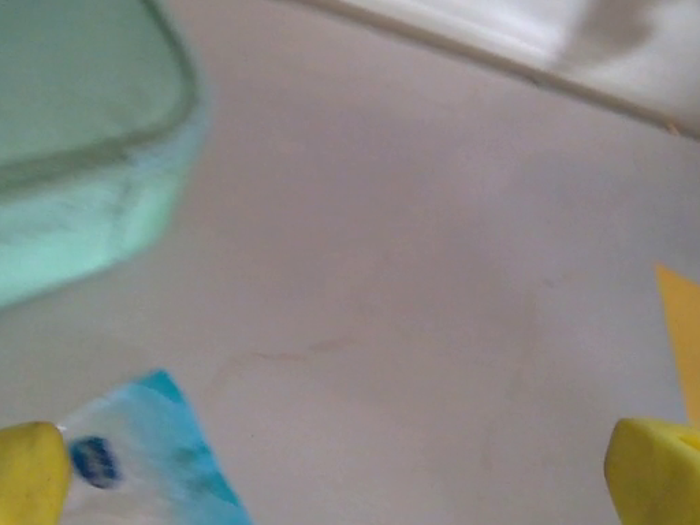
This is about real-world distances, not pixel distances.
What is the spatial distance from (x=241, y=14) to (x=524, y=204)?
0.267 m

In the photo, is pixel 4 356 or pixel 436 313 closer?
pixel 4 356

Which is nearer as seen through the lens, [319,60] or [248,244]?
[248,244]

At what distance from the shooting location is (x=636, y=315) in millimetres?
452

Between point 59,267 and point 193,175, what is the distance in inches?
3.97

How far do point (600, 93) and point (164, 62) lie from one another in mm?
583

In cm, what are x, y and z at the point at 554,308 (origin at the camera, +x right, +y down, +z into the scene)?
(15.1, 3.4, 40.5)

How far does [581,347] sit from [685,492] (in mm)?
346

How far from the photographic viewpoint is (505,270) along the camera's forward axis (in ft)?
1.304

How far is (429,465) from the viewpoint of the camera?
0.294 meters

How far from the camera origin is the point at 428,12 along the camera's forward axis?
1.623 feet

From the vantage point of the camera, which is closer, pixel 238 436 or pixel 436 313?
pixel 238 436

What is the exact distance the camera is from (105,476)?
20.9cm

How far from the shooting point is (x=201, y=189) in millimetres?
303

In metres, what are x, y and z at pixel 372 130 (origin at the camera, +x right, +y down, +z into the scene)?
(0.016, -0.098, 0.397)

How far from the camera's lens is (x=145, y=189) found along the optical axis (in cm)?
21.2

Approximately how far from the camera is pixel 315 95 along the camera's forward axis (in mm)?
385

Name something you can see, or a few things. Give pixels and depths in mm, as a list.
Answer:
- packet (148, 496): 215 mm
